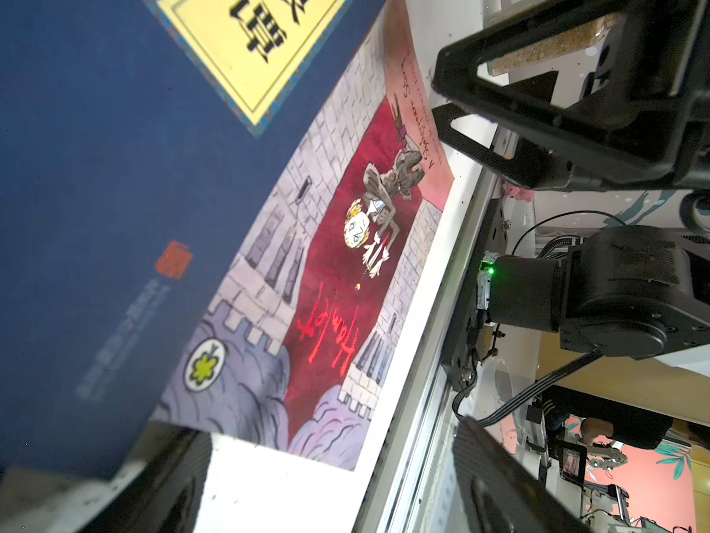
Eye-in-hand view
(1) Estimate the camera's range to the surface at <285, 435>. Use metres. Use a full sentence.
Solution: Looking through the camera, the surface at <285, 435> is about 0.123 metres away.
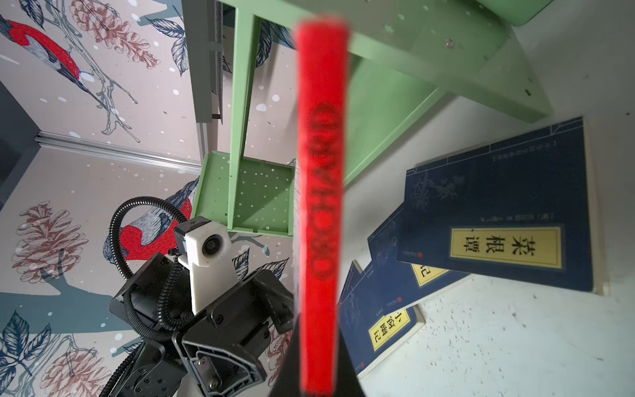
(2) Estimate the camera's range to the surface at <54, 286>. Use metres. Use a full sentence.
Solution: Looking through the camera, the surface at <54, 286> is about 0.646 metres away.
